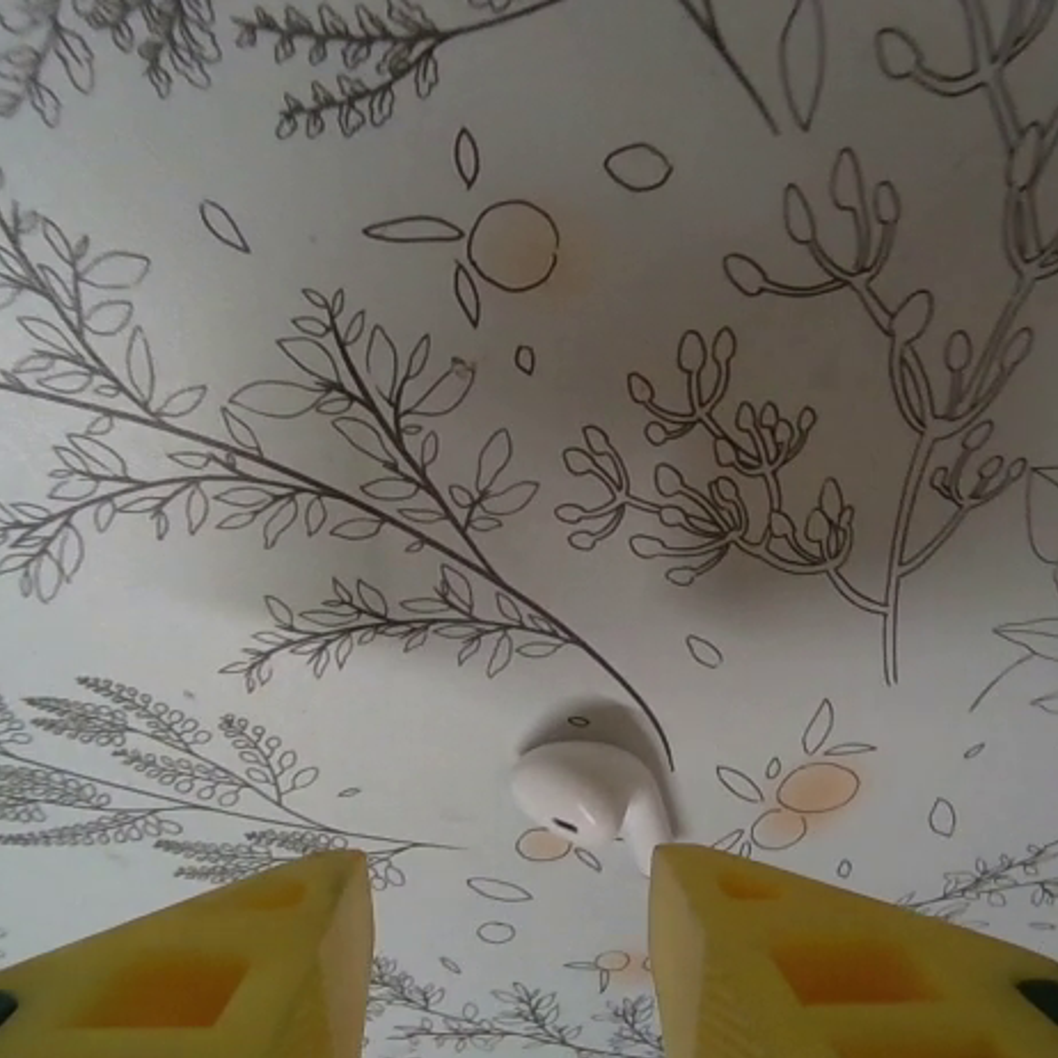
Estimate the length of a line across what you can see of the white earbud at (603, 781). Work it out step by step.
Real size ≈ 1.4 cm
Opposite edges: (577, 843), (618, 746)
Size in pixels = √((618 − 577)² + (843 − 746)²) = 105 px
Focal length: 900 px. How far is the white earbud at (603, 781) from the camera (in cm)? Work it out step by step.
Distance = focal length × real size / size in pixels = 900 × 1.4 / 105 = 12.0 cm
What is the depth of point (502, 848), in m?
0.137
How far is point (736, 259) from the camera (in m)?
0.091
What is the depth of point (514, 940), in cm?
14.9
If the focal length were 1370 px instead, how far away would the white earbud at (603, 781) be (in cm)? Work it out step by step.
Distance = focal length × real size / size in pixels = 1370 × 1.4 / 105 = 18.3 cm
